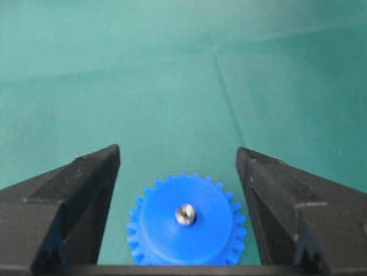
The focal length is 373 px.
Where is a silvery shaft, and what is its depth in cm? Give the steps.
Position in the image: (184, 215)
Edge pixels: (185, 204), (185, 225)
Apparent span = 225 - 204 = 21 px
Actual span ~ 1.4 cm
Distance from the camera = focal length * actual span / apparent span = 373 * 1.4 / 21 = 24.9 cm
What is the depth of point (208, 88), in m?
0.347
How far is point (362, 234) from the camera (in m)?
0.082
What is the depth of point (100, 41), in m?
0.382
